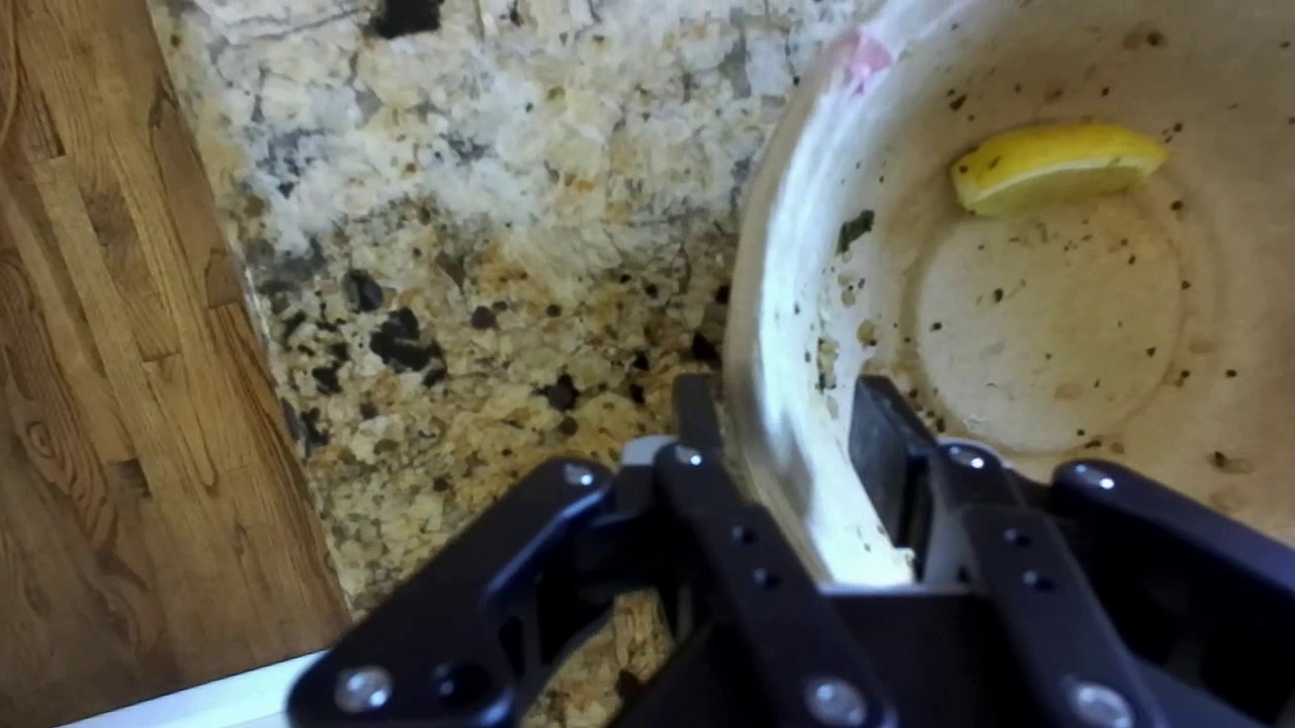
[request] To grasp the lemon wedge, what opening width is needed?
(A) 2 cm
(B) 4 cm
[reply] (A) 2 cm
[request] How long is the lemon wedge please?
(A) 22 cm
(B) 3 cm
(C) 6 cm
(D) 11 cm
[reply] (C) 6 cm
[request] What distance separates the lemon wedge from the camera?
(A) 11 cm
(B) 20 cm
[reply] (B) 20 cm
